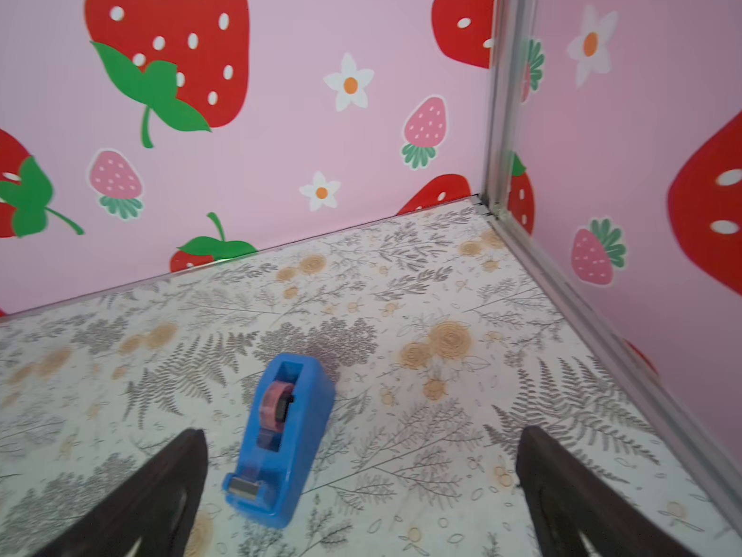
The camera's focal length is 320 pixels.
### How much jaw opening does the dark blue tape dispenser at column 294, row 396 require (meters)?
My estimate is 0.063 meters.

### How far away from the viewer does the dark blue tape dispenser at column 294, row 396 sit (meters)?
Looks like 0.272 meters.

